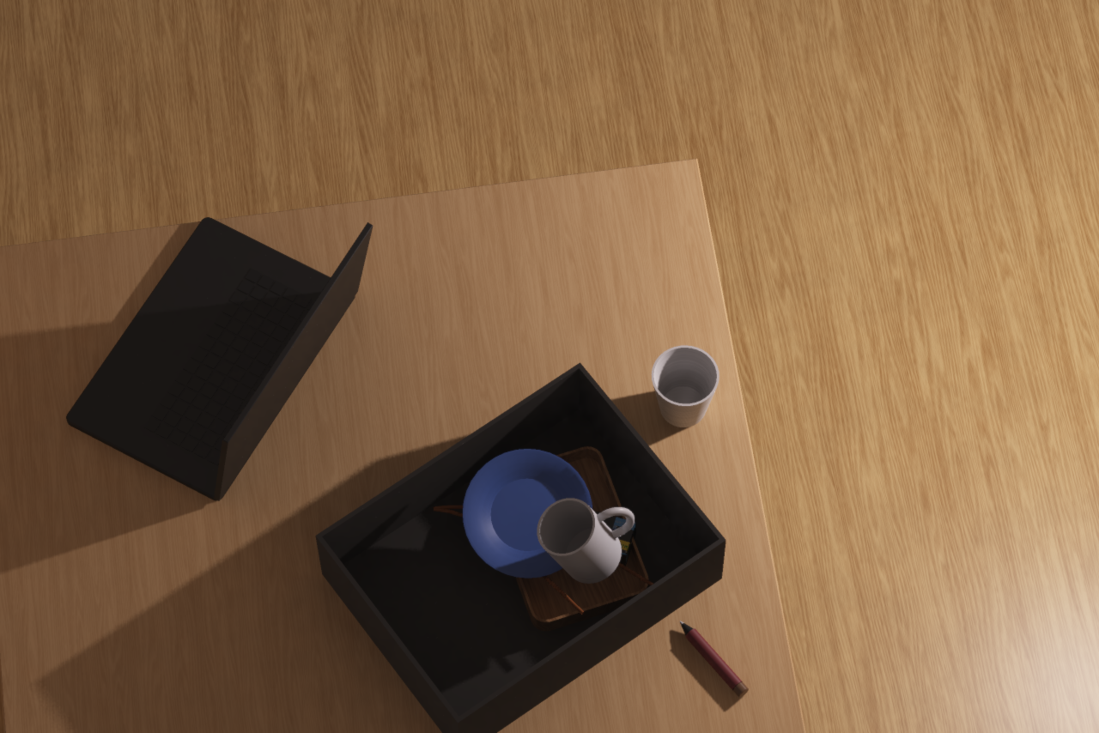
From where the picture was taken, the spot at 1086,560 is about 4.77 m away.
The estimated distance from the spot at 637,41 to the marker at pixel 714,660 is 1.47 m.
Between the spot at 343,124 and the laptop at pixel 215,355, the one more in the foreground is the laptop at pixel 215,355.
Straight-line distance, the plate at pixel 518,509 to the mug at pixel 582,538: 0.09 m.
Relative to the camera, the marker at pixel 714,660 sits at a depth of 4.00 m.
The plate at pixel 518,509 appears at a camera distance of 4.03 m.
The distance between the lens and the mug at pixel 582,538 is 4.01 m.
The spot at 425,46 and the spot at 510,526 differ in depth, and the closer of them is the spot at 510,526.
